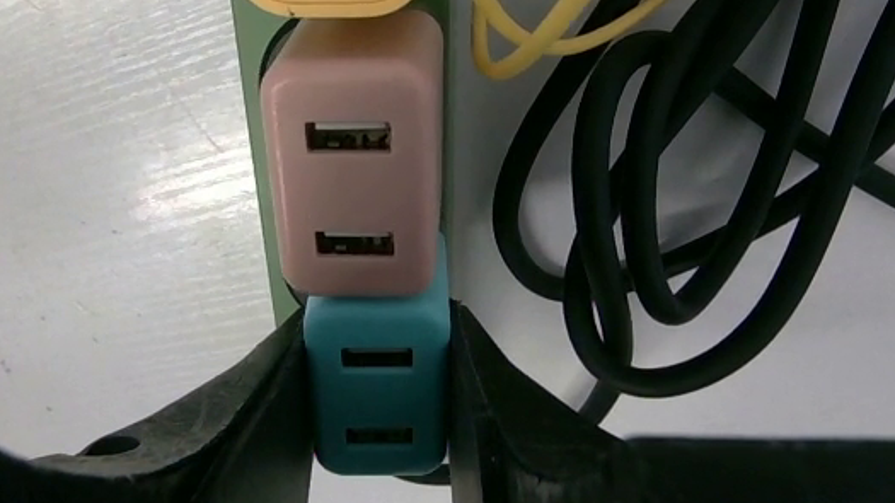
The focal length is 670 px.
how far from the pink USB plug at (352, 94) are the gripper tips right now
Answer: 6.6 centimetres
